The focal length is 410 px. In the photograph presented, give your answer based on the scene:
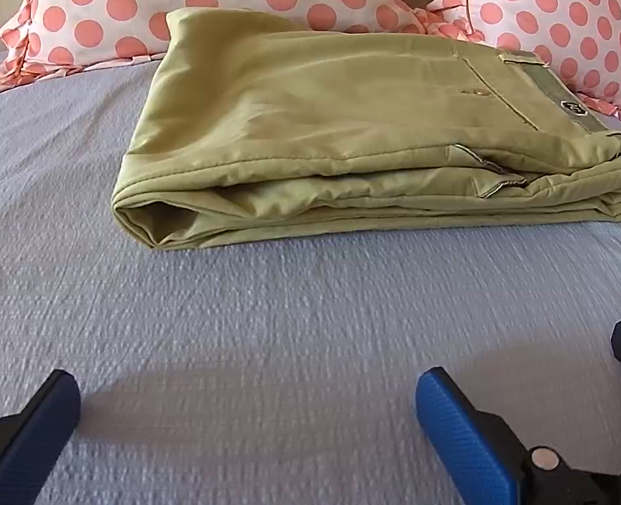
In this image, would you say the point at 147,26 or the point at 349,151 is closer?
the point at 349,151

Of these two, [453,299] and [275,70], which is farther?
[275,70]

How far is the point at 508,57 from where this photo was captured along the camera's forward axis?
321mm

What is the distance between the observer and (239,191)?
0.479 ft

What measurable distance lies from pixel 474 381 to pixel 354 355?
0.042 m

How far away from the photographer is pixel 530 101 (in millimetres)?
266

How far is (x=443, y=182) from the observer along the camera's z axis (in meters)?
0.157

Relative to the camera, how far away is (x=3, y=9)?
388 millimetres

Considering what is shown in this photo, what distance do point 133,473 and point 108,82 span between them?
11.52 inches

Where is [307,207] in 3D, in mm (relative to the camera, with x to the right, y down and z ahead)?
(-1, -17, 149)

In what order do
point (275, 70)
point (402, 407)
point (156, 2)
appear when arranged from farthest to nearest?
point (156, 2)
point (275, 70)
point (402, 407)

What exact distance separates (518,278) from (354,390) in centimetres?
9.4

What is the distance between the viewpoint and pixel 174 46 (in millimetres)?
225

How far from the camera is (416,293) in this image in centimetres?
14.6

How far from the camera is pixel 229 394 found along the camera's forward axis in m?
0.110

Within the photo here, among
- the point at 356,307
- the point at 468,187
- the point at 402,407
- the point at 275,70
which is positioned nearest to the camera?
the point at 402,407

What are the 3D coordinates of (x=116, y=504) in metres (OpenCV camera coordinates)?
(-0.048, 0.066, 0.081)

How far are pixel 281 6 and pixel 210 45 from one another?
0.416ft

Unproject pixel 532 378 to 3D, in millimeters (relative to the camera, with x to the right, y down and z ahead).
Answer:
(80, 43, 123)

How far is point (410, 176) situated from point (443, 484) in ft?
0.360

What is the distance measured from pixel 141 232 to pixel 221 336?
0.053 meters

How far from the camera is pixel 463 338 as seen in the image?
133 millimetres

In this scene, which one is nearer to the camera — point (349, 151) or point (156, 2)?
point (349, 151)
